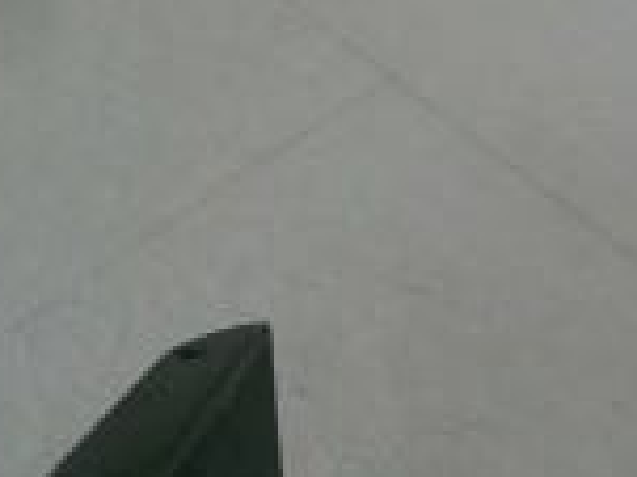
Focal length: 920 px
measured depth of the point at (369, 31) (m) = 0.164
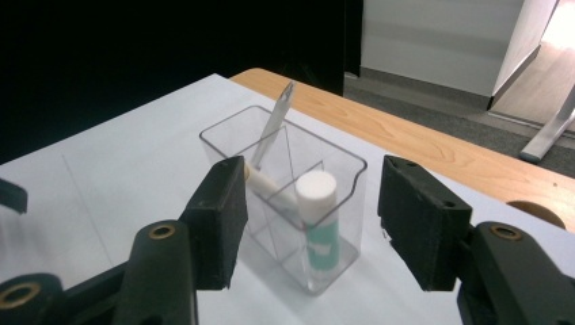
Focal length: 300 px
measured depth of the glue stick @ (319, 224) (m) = 0.174
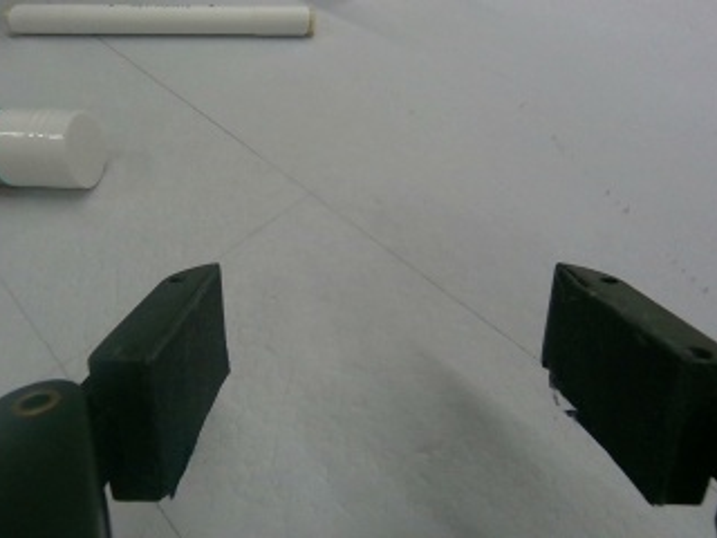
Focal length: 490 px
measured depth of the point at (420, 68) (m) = 0.216
